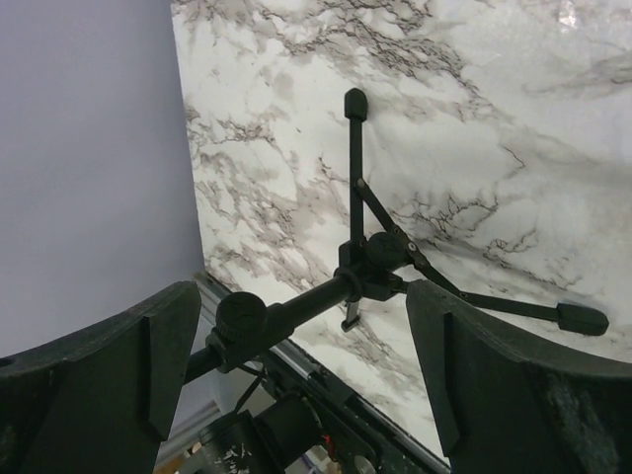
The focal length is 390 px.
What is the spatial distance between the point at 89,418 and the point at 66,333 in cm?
53.7

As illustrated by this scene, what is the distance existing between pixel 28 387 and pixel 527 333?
10.1 centimetres

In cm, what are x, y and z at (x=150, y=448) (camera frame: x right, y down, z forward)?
(-4.6, 5.7, 10.5)

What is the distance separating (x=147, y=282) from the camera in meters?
0.574

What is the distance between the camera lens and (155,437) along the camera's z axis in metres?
0.108

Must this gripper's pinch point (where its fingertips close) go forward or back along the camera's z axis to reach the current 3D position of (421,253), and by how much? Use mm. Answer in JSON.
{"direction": "forward", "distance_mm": 109}

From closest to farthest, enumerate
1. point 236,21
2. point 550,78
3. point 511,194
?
point 550,78 < point 511,194 < point 236,21

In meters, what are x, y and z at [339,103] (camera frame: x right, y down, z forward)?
(0.015, -0.100, 0.284)

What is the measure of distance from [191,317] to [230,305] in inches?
1.15

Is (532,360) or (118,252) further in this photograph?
(118,252)

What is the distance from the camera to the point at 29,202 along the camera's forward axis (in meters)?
0.436

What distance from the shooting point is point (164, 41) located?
0.469 m

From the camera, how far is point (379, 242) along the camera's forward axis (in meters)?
0.220

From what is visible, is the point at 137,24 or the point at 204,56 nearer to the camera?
the point at 204,56

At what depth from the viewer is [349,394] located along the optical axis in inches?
15.53

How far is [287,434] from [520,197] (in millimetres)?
332

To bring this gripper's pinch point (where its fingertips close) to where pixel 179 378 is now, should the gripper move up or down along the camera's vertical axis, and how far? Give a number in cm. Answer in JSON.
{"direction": "down", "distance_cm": 2.6}

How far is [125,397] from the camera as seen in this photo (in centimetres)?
9.2

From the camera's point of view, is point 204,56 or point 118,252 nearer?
point 204,56

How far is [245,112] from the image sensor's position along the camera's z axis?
0.377 m

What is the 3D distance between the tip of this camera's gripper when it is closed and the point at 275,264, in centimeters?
27.6

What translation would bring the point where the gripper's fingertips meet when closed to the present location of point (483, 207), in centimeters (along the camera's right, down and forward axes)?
(10.2, -3.8, 7.7)

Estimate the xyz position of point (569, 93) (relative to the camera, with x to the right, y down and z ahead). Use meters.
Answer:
(0.116, -0.068, 0.177)

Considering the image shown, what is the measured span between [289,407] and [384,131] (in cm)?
31.5

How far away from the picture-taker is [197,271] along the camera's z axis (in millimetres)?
626

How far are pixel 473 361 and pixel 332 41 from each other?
25.0 cm

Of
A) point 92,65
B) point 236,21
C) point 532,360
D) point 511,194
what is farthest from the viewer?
point 92,65
